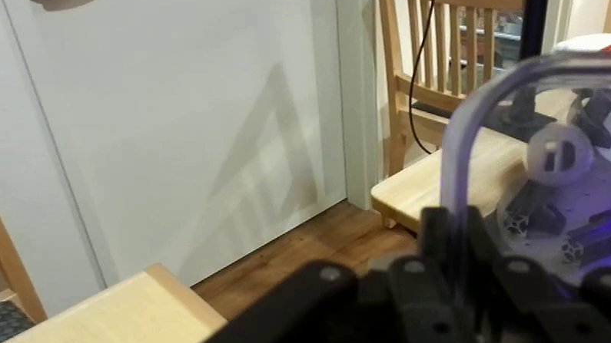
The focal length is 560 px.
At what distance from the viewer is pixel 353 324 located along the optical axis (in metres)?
0.117

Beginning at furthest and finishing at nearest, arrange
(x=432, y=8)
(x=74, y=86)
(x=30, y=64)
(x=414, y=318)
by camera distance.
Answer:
(x=432, y=8), (x=74, y=86), (x=30, y=64), (x=414, y=318)

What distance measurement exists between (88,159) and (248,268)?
2.163 feet

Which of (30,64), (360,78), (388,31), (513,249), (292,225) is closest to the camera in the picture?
(513,249)

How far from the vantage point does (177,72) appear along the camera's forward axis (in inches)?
58.23

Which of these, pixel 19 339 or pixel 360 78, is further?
pixel 360 78

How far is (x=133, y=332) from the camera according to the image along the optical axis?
1.804 ft

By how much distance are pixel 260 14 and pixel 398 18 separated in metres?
0.396

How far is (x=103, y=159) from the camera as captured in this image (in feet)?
4.602

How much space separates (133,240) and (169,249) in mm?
130

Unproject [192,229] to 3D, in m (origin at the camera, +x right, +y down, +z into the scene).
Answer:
(-0.329, 0.171, 1.680)

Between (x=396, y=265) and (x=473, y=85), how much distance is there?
1.453m

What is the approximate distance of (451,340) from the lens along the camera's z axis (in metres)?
0.093

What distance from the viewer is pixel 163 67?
1447mm

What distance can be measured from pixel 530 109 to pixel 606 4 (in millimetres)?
3259

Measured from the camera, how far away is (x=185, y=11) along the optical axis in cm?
144.5

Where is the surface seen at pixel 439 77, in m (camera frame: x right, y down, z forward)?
(0.379, -0.264, 1.571)

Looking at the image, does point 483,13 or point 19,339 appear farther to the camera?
point 483,13

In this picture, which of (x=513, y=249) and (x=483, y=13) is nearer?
(x=513, y=249)

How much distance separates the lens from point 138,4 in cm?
135.6

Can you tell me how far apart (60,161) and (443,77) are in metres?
0.990

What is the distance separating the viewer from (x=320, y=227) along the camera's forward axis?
6.570 ft

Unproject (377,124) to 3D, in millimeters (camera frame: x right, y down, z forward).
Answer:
(242, -156, 1872)
